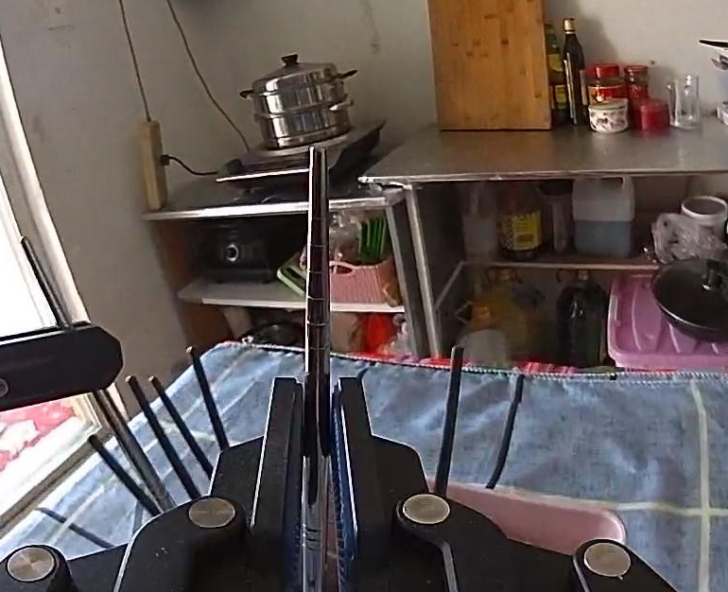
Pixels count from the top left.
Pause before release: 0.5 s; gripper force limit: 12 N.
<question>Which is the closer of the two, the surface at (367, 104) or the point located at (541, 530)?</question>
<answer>point located at (541, 530)</answer>
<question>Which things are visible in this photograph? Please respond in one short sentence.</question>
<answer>The view includes a steamer pot, a wooden board, bottles, jars, shelves, a blue tablecloth, several dark sticks and a black gripper holding a slender metallic object.</answer>
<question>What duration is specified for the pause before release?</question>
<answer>The specified pause before release is 0.5 s.</answer>
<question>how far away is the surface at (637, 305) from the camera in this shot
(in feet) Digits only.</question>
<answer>4.2</answer>
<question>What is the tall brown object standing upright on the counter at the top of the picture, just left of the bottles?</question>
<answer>A wooden cutting board</answer>
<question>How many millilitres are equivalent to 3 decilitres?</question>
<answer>300 millilitres</answer>
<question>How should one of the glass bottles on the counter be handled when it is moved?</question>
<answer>It should be grasped firmly around its body, kept upright and set down gently.</answer>
